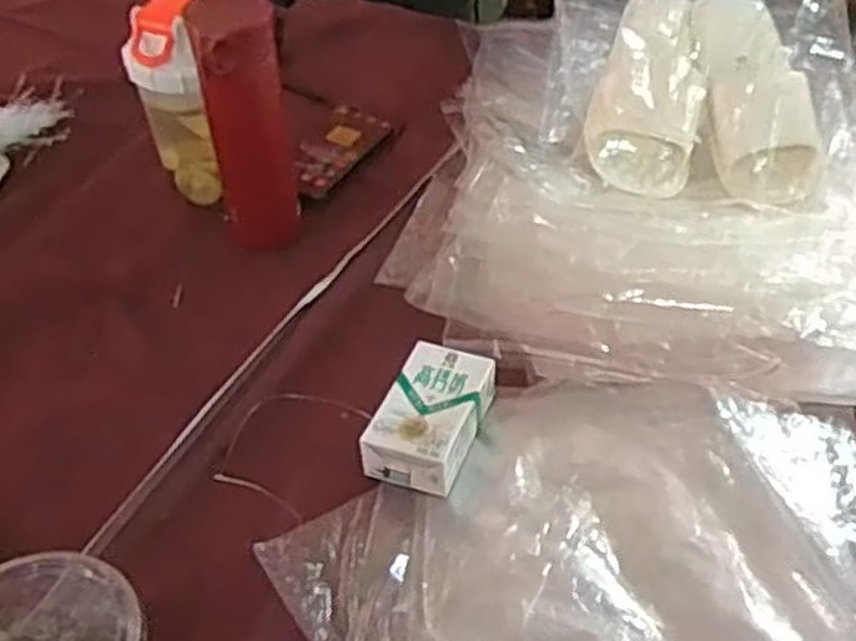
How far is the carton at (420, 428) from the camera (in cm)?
69.2
